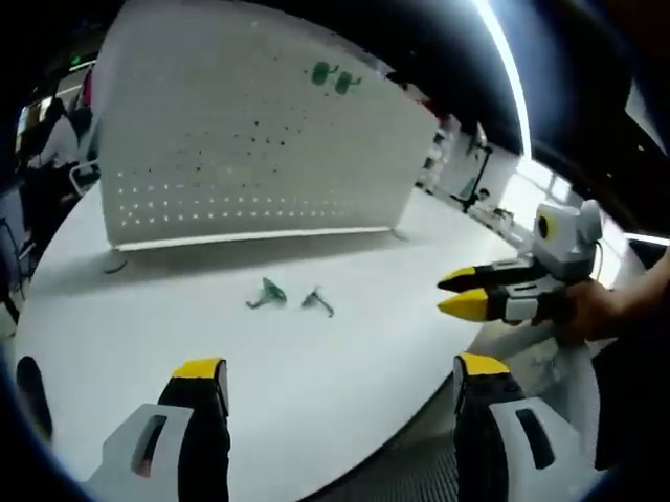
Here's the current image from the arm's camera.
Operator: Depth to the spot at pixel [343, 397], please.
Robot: 7.6 in
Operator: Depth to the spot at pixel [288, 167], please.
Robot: 13.9 in
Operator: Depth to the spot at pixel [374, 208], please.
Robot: 21.8 in
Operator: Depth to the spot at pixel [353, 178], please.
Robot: 17.8 in
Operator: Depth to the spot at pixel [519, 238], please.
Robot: 97.0 in
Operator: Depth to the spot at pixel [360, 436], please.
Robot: 6.2 in
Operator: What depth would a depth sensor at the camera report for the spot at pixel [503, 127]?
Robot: 121.2 in
